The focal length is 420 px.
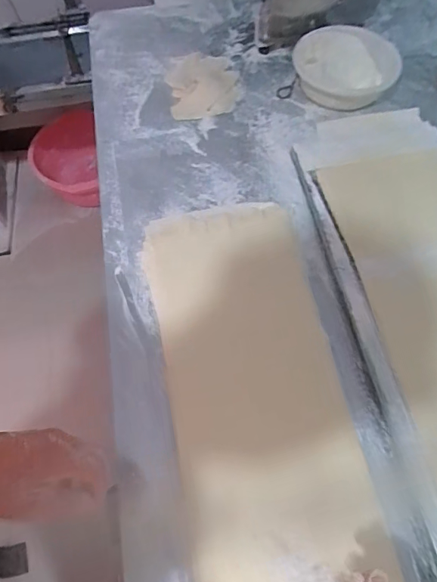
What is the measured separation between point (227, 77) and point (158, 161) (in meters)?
0.262

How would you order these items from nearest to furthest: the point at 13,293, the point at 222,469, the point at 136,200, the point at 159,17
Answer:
1. the point at 222,469
2. the point at 136,200
3. the point at 159,17
4. the point at 13,293

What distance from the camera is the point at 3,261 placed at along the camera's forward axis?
5.342 ft

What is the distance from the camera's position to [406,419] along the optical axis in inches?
20.13

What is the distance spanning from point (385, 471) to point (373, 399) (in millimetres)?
90

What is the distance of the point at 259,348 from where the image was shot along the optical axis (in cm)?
63.6

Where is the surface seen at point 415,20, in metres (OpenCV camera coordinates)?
(0.439, -0.602, 0.942)

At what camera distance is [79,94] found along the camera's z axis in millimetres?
1245

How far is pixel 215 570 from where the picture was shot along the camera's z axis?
47.0 cm

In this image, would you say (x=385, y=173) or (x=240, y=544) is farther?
(x=385, y=173)

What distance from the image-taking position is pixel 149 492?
0.633 m

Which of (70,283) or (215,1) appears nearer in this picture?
(215,1)

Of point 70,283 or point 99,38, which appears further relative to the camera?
point 70,283

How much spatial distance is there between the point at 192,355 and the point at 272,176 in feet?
1.129

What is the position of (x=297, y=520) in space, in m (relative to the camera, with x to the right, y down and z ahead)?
(0.091, 0.265, 0.488)

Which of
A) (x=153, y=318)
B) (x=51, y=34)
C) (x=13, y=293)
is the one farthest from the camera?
(x=13, y=293)

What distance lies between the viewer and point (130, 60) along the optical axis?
35.02 inches

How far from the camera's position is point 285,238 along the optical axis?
67.1cm

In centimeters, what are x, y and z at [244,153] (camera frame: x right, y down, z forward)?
(4.8, -25.5, 78.0)

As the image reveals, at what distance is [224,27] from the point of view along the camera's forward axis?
0.959 m

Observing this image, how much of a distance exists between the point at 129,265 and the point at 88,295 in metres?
1.061

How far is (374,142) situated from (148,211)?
16.71 inches

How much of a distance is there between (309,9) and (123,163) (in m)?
0.484
